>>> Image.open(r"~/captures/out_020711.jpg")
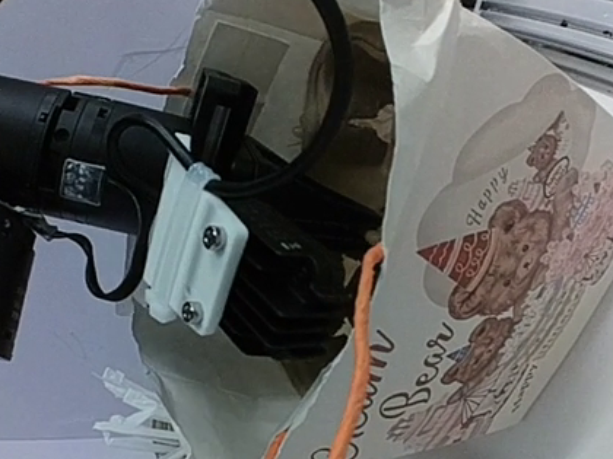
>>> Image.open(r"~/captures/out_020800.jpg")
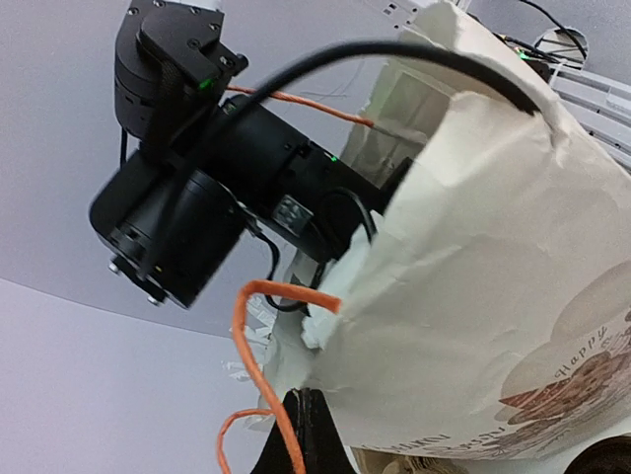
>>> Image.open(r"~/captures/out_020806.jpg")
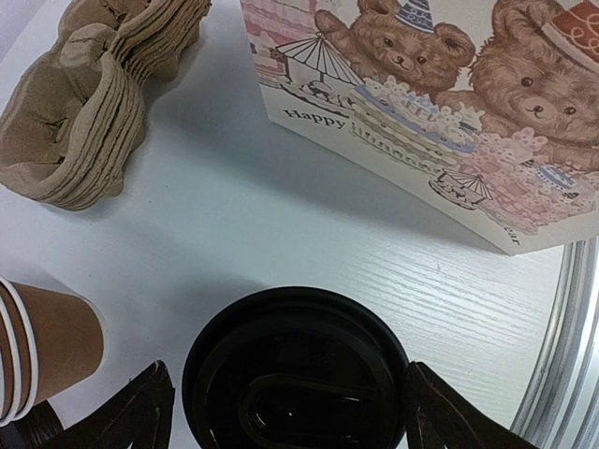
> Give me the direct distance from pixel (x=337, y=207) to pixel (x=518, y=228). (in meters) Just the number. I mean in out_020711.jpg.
0.082
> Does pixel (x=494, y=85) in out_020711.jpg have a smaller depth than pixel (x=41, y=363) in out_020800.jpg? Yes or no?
Yes
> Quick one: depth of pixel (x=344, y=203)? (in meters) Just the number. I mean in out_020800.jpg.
0.170
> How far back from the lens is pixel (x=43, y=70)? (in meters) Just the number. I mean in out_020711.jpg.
0.493
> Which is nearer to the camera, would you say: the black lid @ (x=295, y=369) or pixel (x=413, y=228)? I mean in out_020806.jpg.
black lid @ (x=295, y=369)
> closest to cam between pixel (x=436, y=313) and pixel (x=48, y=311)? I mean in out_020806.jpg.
pixel (x=48, y=311)
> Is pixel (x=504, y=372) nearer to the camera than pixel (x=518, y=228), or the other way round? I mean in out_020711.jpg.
pixel (x=518, y=228)
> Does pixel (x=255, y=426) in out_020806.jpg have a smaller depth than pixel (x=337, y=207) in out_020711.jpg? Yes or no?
Yes
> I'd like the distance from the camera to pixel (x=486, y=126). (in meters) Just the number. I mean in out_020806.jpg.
0.108
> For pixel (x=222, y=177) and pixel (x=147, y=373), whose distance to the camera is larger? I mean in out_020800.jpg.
pixel (x=147, y=373)
